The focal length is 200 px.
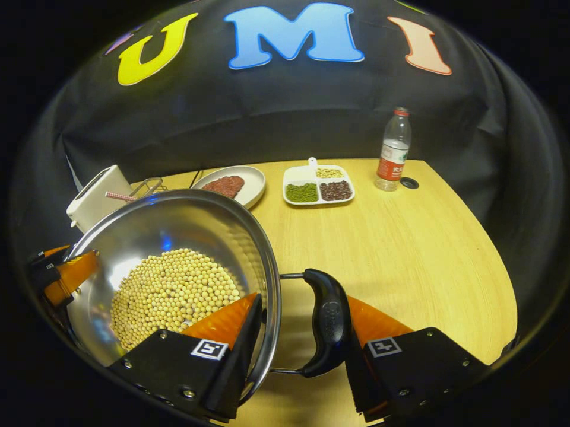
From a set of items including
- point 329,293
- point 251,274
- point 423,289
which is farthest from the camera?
point 423,289

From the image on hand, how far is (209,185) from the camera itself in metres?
0.457

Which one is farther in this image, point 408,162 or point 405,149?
point 408,162

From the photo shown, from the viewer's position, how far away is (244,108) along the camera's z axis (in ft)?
1.434

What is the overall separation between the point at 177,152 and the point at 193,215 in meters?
0.462

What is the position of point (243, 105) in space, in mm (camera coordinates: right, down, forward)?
(-117, -332, 432)

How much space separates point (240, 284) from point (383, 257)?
0.235m

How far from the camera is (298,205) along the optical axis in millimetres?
409

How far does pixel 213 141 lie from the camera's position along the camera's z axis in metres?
0.509

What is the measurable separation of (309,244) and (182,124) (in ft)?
1.709

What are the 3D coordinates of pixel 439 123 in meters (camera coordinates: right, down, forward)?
(0.472, -0.325, 0.379)

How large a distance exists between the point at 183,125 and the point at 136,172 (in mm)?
310

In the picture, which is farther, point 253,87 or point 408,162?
point 408,162

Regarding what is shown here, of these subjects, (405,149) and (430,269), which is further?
(405,149)

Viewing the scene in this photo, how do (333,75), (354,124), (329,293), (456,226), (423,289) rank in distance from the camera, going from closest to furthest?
(329,293), (423,289), (456,226), (333,75), (354,124)

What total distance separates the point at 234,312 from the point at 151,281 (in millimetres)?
157

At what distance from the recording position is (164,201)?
0.199m

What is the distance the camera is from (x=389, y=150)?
0.343 metres

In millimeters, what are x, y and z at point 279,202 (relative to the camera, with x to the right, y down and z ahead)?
(-13, -28, 424)

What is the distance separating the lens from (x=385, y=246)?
0.297 meters

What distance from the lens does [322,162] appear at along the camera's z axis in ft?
1.781

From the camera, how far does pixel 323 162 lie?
0.539 m

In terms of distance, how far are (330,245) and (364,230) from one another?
7.5 cm
